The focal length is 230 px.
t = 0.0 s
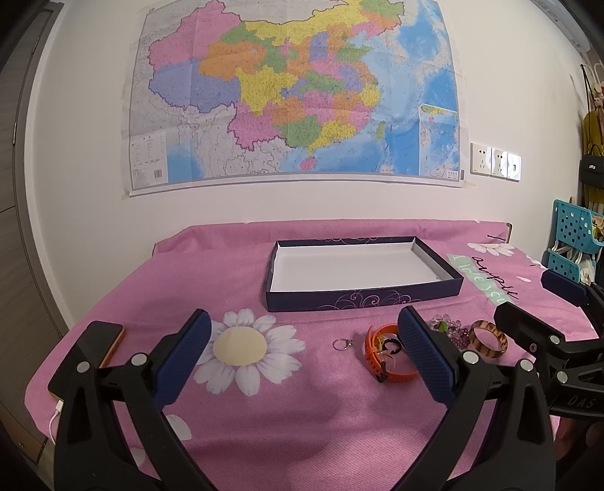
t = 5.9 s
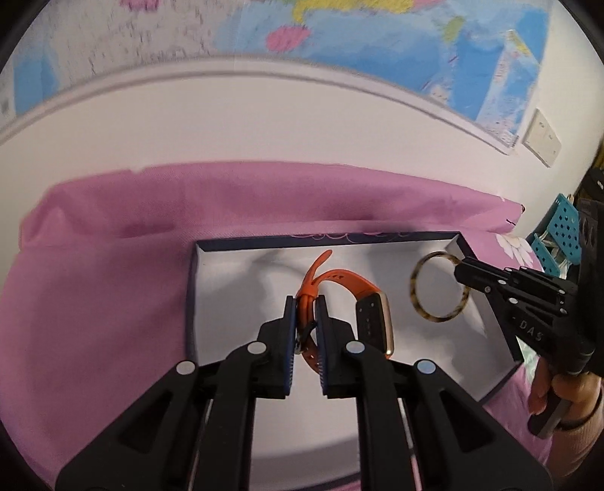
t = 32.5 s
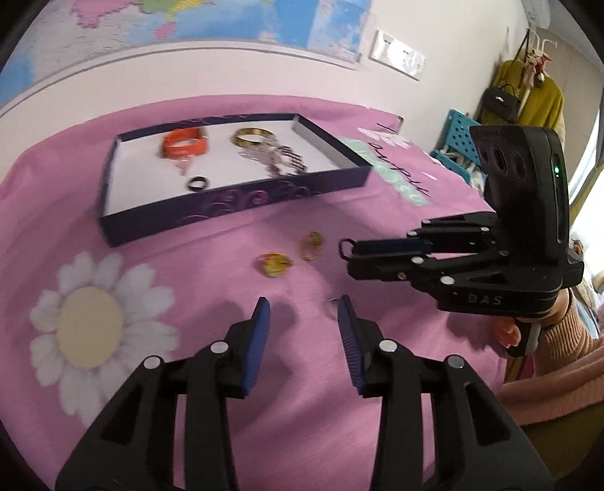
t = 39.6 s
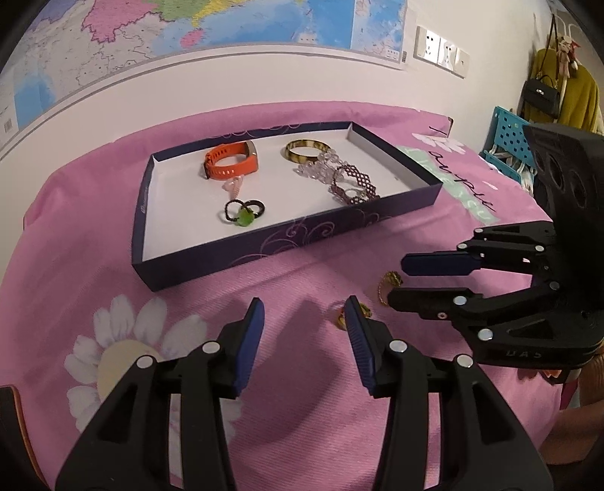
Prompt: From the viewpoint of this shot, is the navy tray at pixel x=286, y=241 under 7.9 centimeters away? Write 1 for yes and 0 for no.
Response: 0

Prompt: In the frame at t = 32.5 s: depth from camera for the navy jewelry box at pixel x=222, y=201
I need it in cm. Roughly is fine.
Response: About 19 centimeters

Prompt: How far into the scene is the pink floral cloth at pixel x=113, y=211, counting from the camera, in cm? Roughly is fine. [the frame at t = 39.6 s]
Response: About 20 centimeters

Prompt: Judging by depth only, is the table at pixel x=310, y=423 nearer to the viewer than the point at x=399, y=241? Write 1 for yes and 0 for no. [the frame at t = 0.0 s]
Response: 1

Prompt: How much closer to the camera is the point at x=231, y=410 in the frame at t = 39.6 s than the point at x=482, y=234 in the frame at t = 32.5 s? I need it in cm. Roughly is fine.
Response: 4 centimeters

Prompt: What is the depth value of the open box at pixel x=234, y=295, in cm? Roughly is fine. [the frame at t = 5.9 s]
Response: About 18 centimeters

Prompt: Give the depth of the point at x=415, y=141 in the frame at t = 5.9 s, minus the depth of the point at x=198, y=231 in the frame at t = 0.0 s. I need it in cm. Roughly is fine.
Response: -28 centimeters

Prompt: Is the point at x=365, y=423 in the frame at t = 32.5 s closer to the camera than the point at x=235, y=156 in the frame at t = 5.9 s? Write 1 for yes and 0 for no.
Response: 1

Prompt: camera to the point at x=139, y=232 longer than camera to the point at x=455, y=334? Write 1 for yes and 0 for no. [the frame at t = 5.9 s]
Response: 1

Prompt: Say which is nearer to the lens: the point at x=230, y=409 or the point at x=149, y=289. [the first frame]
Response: The point at x=230, y=409

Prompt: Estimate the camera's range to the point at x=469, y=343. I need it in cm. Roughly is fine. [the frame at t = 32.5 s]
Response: About 15 centimeters

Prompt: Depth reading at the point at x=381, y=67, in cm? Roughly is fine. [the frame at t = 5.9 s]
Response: About 17 centimeters

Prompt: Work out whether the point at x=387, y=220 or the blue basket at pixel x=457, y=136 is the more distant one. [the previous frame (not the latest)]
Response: The blue basket at pixel x=457, y=136

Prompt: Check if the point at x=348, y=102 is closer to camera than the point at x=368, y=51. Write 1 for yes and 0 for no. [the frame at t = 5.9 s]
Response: 0

